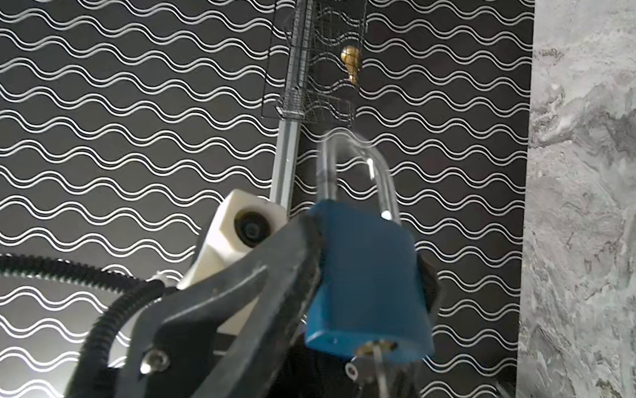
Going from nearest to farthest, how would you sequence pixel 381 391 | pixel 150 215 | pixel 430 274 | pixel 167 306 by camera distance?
pixel 381 391, pixel 430 274, pixel 167 306, pixel 150 215

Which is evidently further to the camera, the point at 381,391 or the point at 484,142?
the point at 484,142

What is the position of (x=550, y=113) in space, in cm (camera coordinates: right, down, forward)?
(32.4, -11.2, 48.2)

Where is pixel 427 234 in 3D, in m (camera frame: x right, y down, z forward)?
(0.186, 0.055, 0.623)

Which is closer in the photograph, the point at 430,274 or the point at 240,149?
the point at 430,274

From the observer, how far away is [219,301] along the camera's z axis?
4.67 inches

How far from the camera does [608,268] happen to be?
337 mm

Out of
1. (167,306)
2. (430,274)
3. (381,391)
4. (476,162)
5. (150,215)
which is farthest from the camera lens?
(150,215)

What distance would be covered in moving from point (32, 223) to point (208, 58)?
355 mm

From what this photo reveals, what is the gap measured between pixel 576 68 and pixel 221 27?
55.9 cm

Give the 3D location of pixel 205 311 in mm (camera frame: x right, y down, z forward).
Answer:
(-32, 31, 123)

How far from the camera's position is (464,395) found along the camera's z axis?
0.60 meters

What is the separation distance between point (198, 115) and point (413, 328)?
63.4 cm

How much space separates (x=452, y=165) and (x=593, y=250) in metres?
0.29

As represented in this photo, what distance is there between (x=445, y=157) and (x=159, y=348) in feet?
1.90

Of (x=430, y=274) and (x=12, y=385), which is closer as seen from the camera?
(x=430, y=274)

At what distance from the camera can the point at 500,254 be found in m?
0.61

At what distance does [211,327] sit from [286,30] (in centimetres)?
61.9

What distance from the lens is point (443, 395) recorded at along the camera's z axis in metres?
0.60

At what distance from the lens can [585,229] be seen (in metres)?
0.38

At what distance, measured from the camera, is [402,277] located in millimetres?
102

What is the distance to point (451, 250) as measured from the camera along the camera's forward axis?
0.62 m

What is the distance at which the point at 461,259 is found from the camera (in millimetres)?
614
